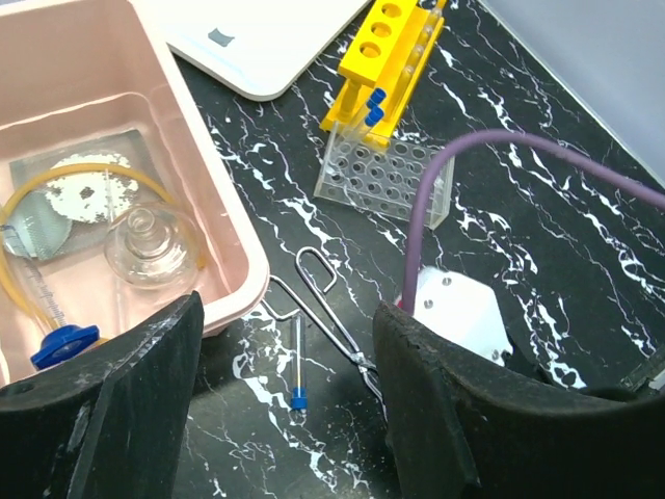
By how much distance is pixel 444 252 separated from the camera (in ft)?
1.557

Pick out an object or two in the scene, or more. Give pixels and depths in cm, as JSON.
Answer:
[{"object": "yellow tube", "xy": [0, 245], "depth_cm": 35.6}, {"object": "glossy black desk", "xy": [524, 239], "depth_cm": 50.0}, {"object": "dish", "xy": [153, 247], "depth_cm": 35.8}]

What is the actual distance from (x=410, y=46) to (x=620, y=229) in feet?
1.023

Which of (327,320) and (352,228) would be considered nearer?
(327,320)

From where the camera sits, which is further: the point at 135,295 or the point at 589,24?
the point at 589,24

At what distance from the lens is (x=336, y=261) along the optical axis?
0.446m

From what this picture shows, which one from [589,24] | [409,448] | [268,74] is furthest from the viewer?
[589,24]

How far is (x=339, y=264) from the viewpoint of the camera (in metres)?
0.445

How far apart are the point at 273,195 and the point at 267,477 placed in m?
0.261

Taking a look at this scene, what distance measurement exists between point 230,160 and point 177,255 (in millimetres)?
137

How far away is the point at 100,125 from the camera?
432 millimetres

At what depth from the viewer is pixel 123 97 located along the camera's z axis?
1.394 ft

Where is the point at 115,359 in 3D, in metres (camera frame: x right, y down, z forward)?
(-0.045, 0.023, 0.090)

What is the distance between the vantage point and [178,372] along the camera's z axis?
0.120m

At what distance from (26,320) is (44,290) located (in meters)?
0.028

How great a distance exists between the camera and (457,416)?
77 millimetres

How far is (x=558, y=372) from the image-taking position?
1.466 feet

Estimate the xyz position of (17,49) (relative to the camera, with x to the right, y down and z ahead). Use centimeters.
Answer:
(-25.4, -16.2, 33.8)
